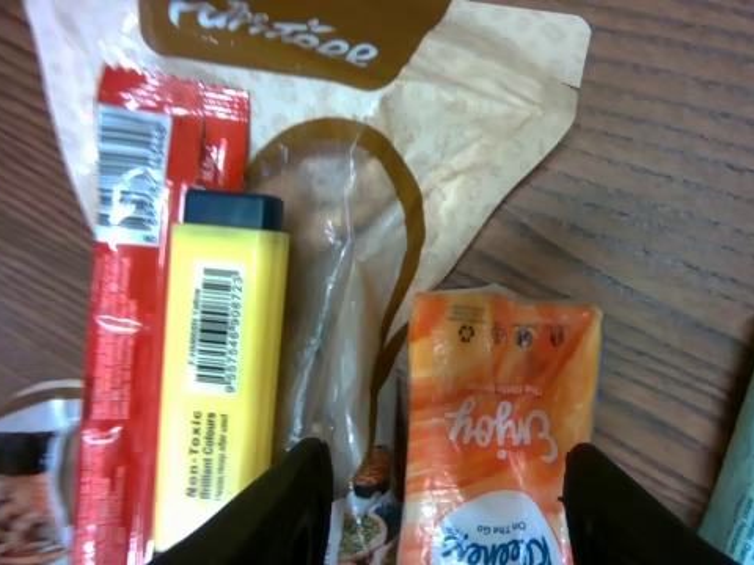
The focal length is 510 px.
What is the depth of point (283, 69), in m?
0.121
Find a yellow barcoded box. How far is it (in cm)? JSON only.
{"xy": [223, 361], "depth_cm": 11.2}
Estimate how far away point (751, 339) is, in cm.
14.2
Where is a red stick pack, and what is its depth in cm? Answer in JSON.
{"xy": [128, 283], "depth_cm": 12.1}
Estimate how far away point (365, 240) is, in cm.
13.1
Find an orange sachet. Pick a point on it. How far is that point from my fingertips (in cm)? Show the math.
Where the fingertips would meet: pixel (451, 467), depth ≈ 9.5 cm
Orange sachet: pixel (495, 410), depth ≈ 11.3 cm
Forward = object depth - fingertip depth = 11.3 - 9.5 = 1.8 cm
Right of the fingertips ≈ 1.0 cm
Down from the fingertips ≈ -0.6 cm
Straight-line distance = √(forward² + right² + down²) = √(1.8² + 1.0² + (-0.6)²) = 2.1 cm
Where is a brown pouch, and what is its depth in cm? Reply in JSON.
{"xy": [424, 94], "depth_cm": 12.0}
